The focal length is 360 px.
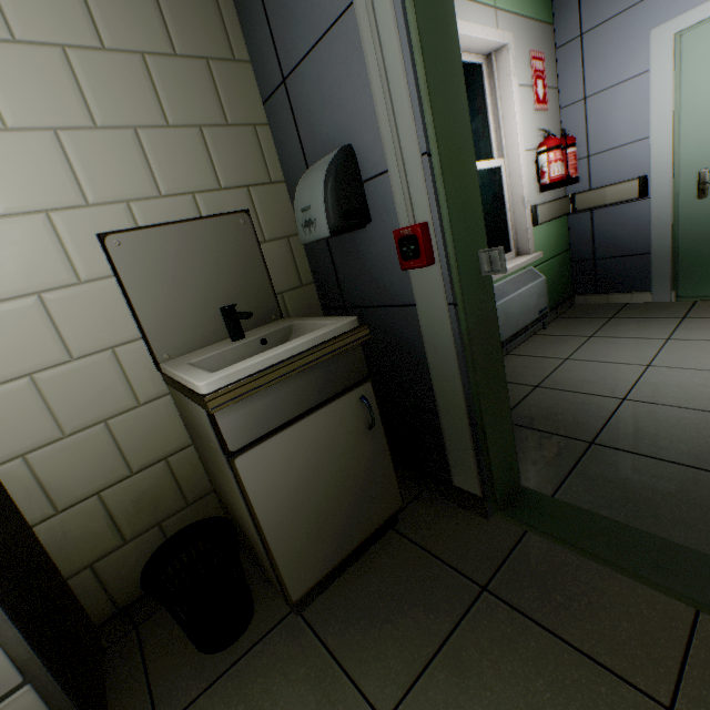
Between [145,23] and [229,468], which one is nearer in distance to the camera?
[229,468]

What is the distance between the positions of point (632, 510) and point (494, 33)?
3243 mm

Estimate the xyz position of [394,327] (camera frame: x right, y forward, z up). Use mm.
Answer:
(170, 1533, 117)

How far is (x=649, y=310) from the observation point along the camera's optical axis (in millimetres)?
3240

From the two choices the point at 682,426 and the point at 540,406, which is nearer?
the point at 682,426

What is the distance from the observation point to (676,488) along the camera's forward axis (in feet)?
4.69

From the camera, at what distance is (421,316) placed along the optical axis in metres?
1.39

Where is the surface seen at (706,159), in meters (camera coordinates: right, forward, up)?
(2.78, 2.81, 1.55)

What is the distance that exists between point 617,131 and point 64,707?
4783 millimetres

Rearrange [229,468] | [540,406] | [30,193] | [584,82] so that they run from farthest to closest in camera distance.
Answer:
[584,82] > [540,406] > [30,193] > [229,468]

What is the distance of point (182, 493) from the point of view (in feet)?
5.09

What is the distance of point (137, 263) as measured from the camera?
137cm

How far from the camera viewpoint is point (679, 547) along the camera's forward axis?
46.7 inches

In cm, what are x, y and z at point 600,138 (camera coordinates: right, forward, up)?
(225, 325, 199)

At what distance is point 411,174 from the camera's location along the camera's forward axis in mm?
1178

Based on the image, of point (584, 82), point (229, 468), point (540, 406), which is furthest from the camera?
point (584, 82)

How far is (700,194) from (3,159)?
4.38 m

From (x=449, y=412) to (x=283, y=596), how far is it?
0.92m

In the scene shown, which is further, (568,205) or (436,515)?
(568,205)

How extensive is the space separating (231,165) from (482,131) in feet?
7.76

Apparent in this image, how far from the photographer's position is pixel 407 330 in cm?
148

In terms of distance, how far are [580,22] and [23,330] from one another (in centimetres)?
454

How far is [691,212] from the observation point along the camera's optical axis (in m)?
2.99
